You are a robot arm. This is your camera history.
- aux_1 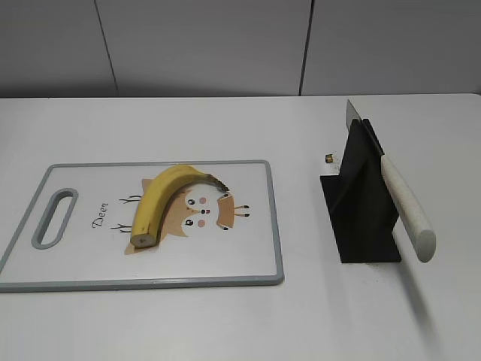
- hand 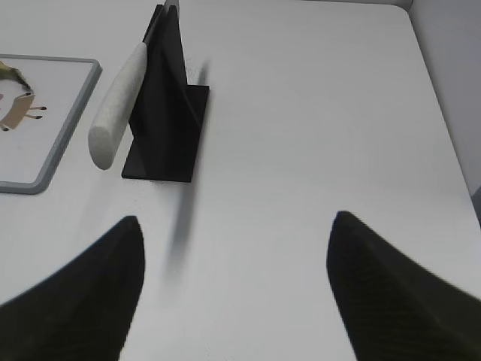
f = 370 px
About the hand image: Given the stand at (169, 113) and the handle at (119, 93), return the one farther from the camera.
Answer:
The stand.
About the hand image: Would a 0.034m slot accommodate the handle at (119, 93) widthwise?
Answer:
Yes.
